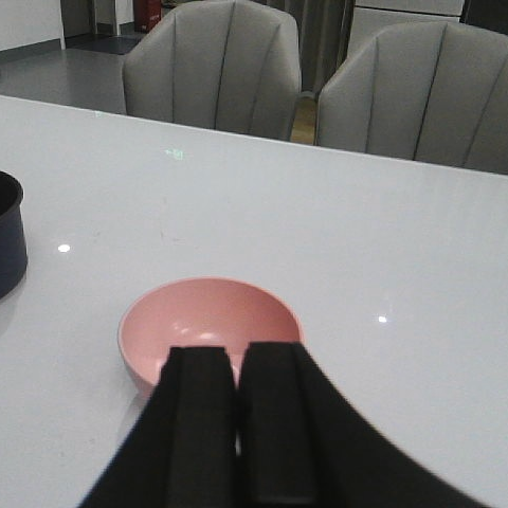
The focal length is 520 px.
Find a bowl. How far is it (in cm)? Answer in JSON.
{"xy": [205, 316], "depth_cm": 43.8}
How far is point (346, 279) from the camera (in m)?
0.55
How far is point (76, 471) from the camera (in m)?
0.34
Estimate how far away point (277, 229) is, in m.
0.64
